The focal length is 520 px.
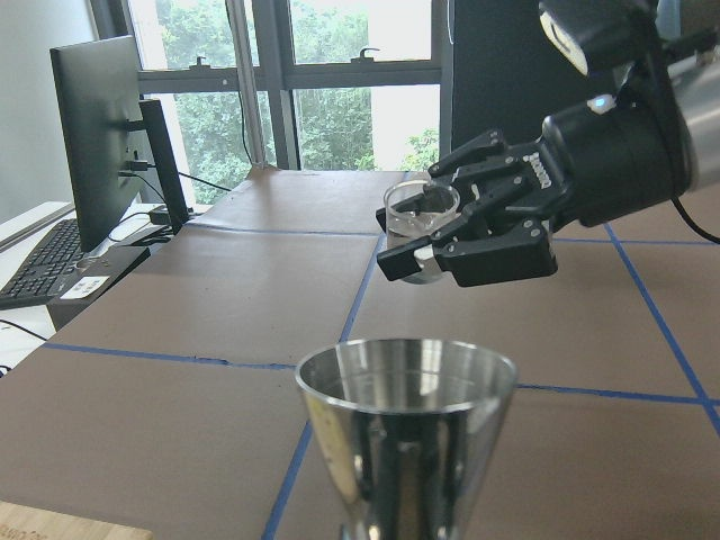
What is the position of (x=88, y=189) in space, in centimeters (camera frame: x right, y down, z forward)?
(-44.5, -13.6, 85.4)

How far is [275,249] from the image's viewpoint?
0.931 m

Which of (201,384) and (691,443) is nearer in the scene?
(691,443)

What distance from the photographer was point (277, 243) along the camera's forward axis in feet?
3.118

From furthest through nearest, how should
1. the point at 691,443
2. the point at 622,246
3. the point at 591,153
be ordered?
the point at 622,246 → the point at 691,443 → the point at 591,153

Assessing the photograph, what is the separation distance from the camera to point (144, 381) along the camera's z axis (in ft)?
2.022

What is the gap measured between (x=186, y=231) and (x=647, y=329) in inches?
31.88

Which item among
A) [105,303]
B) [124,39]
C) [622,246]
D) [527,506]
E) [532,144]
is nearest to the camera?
[532,144]

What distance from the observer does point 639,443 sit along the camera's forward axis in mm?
493

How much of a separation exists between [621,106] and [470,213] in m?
0.100

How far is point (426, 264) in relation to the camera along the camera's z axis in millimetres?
316

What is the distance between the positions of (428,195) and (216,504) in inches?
12.93

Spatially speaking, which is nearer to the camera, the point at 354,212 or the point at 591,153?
the point at 591,153

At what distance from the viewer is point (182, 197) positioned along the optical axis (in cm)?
112.2

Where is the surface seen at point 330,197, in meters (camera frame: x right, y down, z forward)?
(-0.068, -0.168, 1.163)

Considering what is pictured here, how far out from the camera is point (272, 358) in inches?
25.35

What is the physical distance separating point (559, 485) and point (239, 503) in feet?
0.922

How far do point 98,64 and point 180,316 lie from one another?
1.600ft

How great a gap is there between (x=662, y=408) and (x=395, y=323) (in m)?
0.318

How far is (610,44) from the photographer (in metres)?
0.268

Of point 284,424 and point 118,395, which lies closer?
point 284,424

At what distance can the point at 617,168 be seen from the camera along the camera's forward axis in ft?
0.922

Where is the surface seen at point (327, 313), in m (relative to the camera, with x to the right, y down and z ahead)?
(-0.046, 0.056, 0.730)
